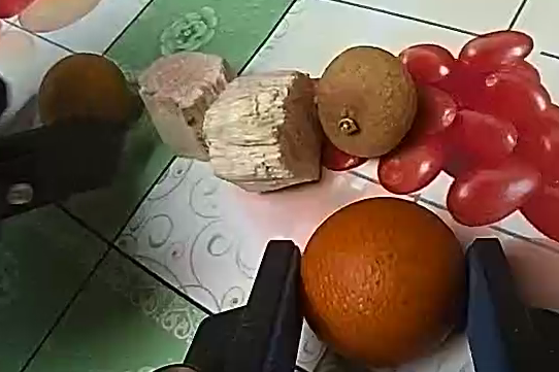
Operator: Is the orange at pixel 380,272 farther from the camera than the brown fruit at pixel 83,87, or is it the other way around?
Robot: The brown fruit is deeper.
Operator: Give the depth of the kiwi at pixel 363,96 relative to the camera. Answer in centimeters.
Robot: Estimated at 14.1 centimeters.
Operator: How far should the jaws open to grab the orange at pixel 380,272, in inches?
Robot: roughly 1.2 inches
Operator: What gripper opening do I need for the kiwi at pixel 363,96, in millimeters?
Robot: Somewhere near 23 millimeters.
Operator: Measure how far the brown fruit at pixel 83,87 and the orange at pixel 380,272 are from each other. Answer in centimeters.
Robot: It comes to 10.8 centimeters.
